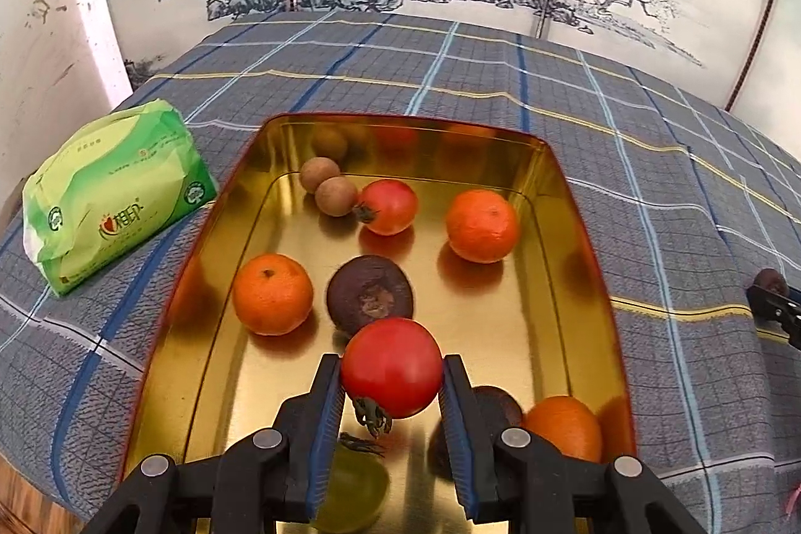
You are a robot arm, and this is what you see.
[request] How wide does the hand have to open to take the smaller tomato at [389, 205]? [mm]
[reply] about 33 mm
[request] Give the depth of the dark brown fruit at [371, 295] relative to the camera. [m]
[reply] about 0.165 m
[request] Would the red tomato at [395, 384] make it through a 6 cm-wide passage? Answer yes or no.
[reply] yes
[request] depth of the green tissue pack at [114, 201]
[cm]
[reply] about 17.5 cm
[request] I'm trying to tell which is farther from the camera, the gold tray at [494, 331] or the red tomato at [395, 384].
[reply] the gold tray
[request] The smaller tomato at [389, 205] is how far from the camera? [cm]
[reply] about 20.2 cm
